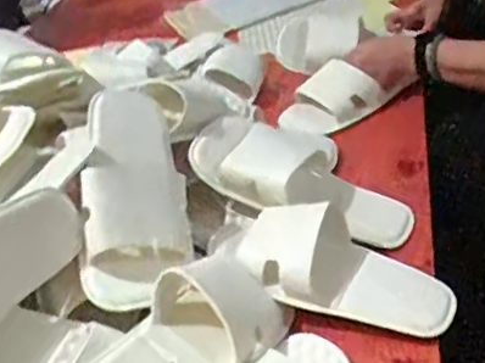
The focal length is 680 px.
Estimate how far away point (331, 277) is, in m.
0.68
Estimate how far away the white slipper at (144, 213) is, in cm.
71.5
